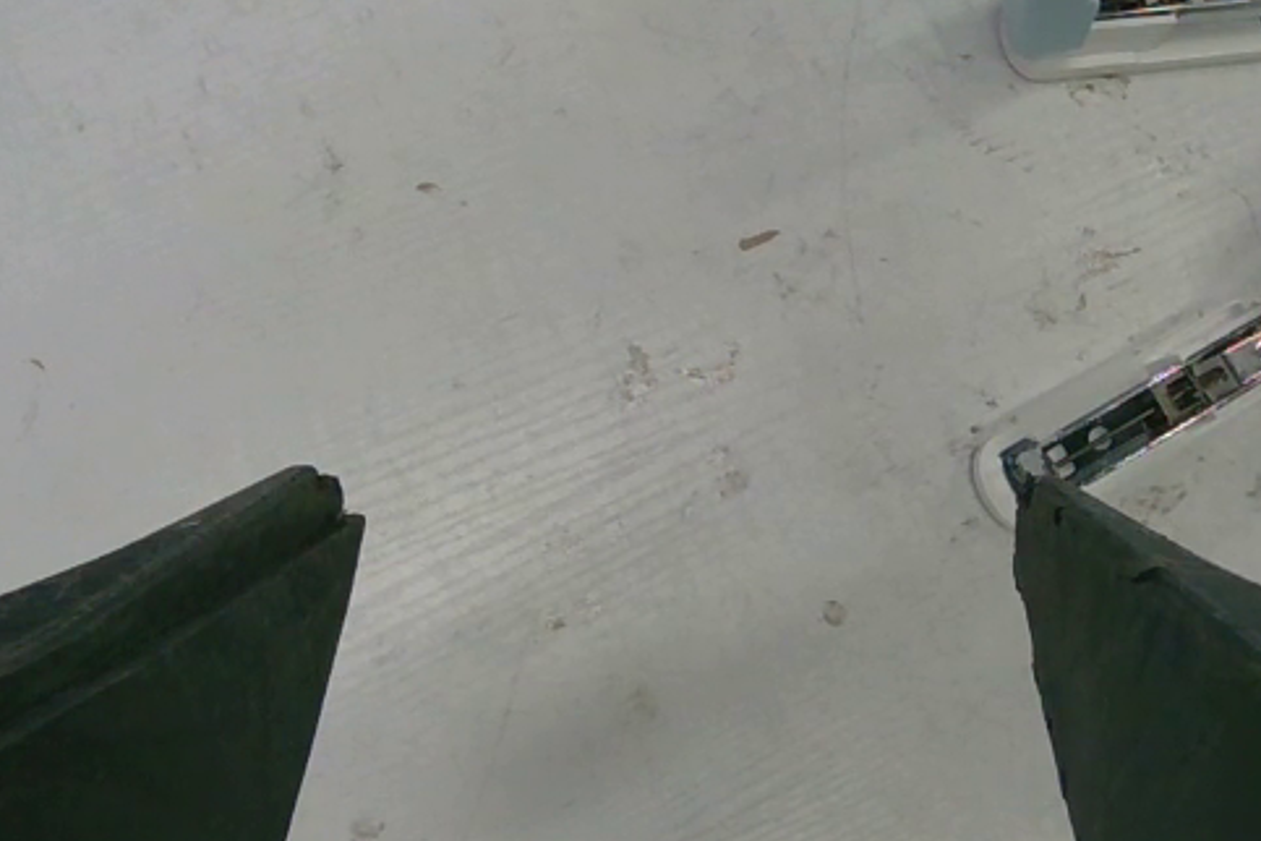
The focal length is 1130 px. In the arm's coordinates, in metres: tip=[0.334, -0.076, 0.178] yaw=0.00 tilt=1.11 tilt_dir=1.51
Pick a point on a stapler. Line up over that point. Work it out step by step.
Stapler: at (1202, 1)
Spot straight below the gripper: (625, 557)
Gap right in the image ≈ 0.168 m
Gap up in the image ≈ 0.165 m
Image right, in the arm's axes = (cos(yaw), sin(yaw)) = (cos(0.00), sin(0.00)) = (1.000, 0.000)
Image up, in the arm's axes = (-sin(yaw), cos(yaw)) = (0.000, 1.000)
Move = gap right × image right + gap up × image up = 0.168 × (1.000, 0.000) + 0.165 × (0.000, 1.000) = (0.168, 0.165) m
Goal = tip + move = (0.334, -0.076) + (0.168, 0.165) = (0.502, 0.089) m
Length of the move = √(0.168² + 0.165²) = 0.235 m
Lined up to begin with (within 0.02 m)? 0.235 ≥ 0.02, so no
